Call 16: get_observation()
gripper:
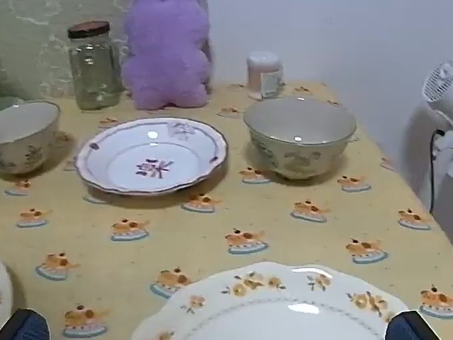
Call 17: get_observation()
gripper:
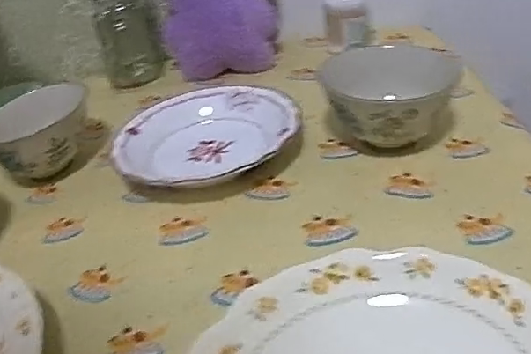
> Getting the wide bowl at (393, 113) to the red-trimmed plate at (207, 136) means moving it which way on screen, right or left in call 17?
left
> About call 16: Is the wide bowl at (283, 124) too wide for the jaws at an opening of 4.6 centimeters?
yes
